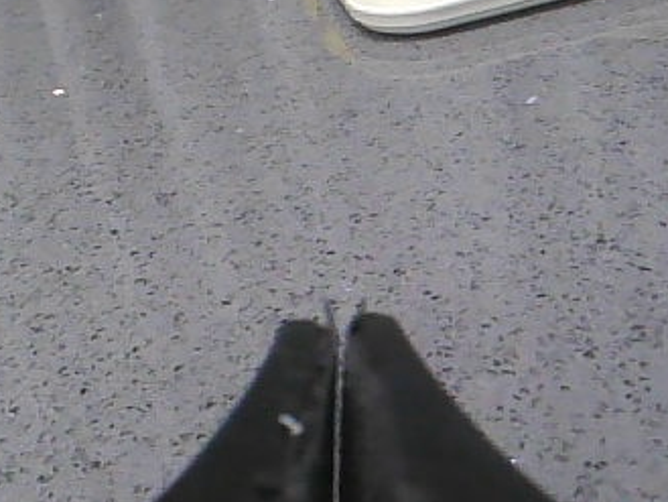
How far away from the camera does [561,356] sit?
226 millimetres

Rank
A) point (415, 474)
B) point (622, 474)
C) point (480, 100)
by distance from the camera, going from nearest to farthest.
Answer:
1. point (415, 474)
2. point (622, 474)
3. point (480, 100)

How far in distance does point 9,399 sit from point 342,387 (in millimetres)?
166

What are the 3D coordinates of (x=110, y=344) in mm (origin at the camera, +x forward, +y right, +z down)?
(264, -58, 24)

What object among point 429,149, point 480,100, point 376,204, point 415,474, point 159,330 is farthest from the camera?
point 480,100

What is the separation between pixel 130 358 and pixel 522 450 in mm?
104

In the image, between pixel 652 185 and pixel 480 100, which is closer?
pixel 652 185

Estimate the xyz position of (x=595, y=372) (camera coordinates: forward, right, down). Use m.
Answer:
(0.220, 0.057, 0.026)

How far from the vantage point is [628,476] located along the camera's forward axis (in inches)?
7.74

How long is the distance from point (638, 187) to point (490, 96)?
8.5cm

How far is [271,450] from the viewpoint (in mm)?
89

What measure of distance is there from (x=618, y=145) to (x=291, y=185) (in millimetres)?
102

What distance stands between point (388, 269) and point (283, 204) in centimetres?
5.5

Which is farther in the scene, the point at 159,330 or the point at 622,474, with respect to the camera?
the point at 159,330

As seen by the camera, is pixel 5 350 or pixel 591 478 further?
pixel 5 350

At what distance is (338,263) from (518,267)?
0.049 metres

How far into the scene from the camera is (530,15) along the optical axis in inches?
16.27

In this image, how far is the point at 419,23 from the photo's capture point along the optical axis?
40.4 centimetres

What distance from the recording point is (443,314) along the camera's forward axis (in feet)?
0.805

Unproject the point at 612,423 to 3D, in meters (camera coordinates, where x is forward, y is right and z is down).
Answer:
(0.208, 0.056, 0.035)

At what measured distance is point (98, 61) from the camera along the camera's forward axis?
1.517ft

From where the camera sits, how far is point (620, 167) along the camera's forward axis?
0.287 metres

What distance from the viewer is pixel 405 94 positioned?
0.362 m
